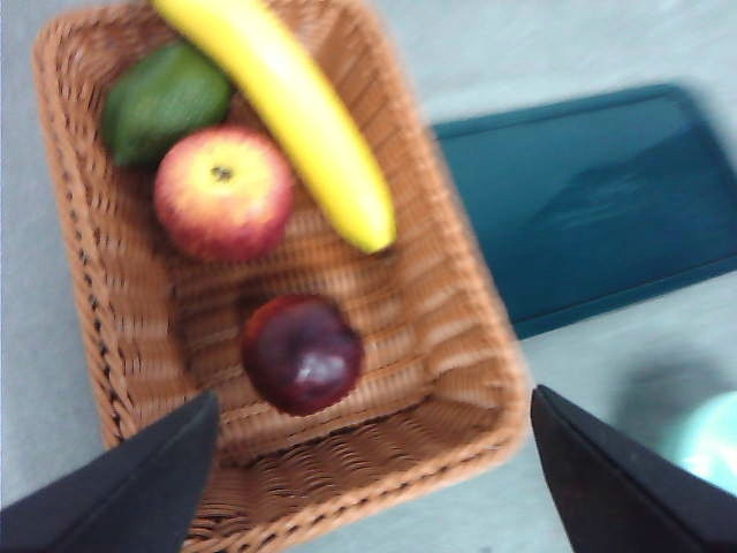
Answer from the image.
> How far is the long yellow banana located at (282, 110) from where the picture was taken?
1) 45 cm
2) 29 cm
2
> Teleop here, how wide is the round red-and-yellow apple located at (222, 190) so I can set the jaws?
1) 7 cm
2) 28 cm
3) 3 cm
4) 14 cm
1
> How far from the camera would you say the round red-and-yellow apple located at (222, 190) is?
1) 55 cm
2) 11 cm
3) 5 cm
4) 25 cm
4
